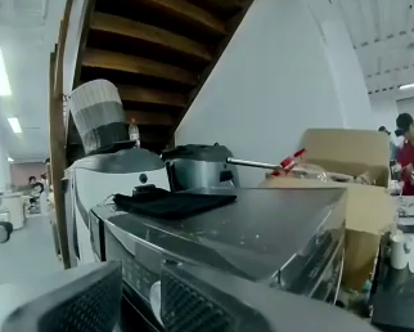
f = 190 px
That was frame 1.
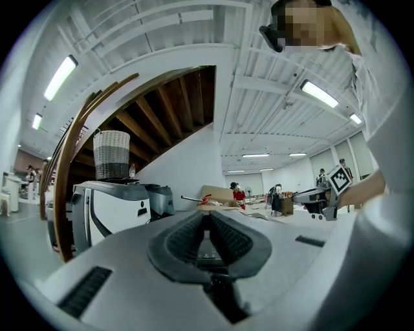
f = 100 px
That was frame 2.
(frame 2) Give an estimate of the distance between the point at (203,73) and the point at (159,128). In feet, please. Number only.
3.5
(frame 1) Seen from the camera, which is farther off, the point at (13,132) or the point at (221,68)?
point at (13,132)
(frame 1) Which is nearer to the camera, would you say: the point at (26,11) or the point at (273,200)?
point at (273,200)
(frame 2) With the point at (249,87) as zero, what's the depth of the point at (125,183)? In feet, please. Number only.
-1.5
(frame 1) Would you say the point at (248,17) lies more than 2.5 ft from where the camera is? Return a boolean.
true
